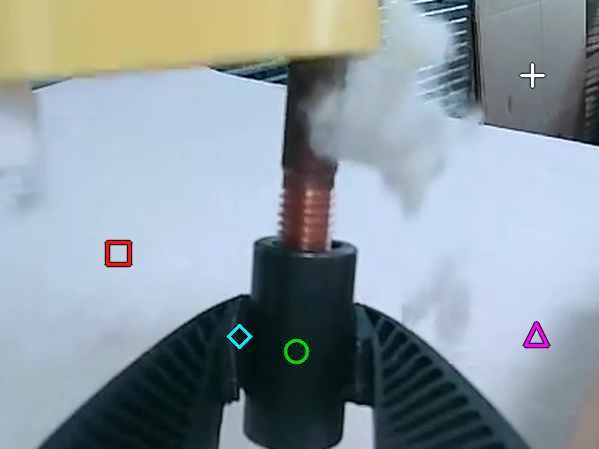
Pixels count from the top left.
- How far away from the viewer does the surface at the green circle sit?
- 11.8 cm.
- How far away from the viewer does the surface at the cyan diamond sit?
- 11.8 cm.
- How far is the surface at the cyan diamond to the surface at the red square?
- 22.0 cm.
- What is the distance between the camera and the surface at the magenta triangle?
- 25.1 cm.
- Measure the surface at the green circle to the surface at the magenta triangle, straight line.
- 16.2 cm.
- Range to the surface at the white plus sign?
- 110.6 cm.
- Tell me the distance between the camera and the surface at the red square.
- 32.5 cm.
